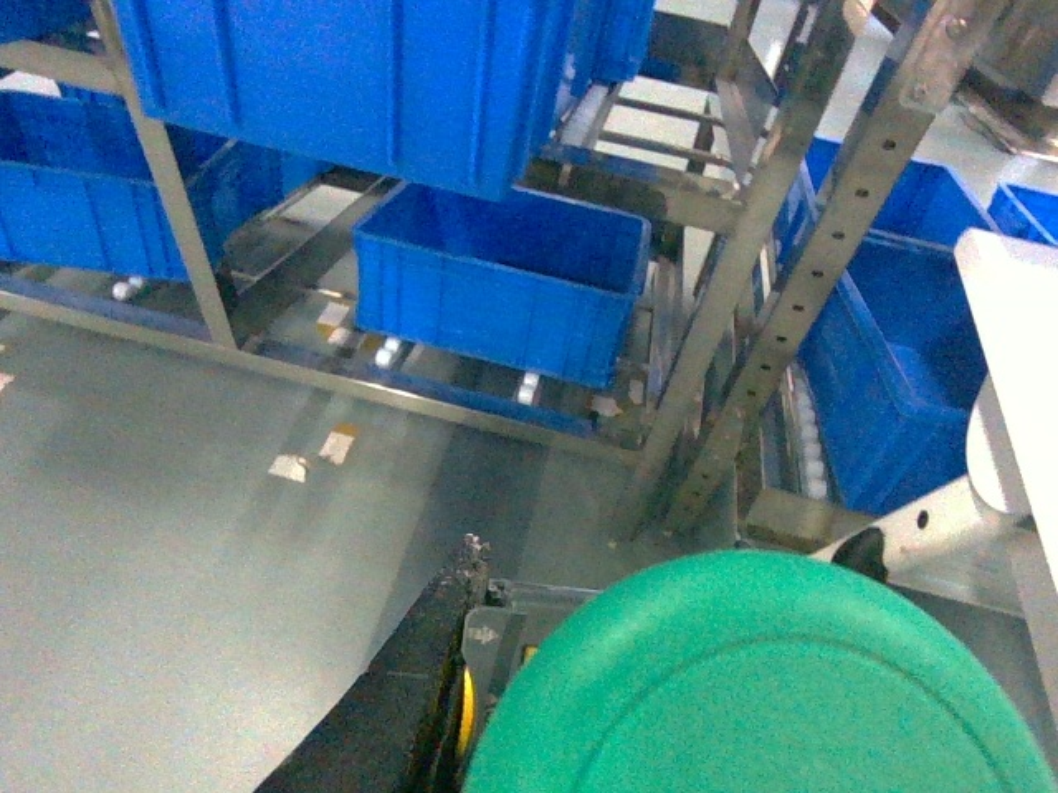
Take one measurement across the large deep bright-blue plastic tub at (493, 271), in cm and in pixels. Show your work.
True size ≈ 40.8 cm
Edge pixels: (354, 238), (632, 305)
Size in the image = sqrt((632 - 354)^2 + (305 - 238)^2) = 286 px
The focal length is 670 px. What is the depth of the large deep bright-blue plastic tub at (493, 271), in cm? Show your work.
Distance = focal length * true size / size in the image = 670 * 40.8 / 286 = 95.6 cm
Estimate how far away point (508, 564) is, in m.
1.089
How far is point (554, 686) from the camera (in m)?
0.068
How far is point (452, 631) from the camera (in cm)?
7.8
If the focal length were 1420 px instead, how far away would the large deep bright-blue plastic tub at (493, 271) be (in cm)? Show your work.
Distance = focal length * true size / size in the image = 1420 * 40.8 / 286 = 202.6 cm
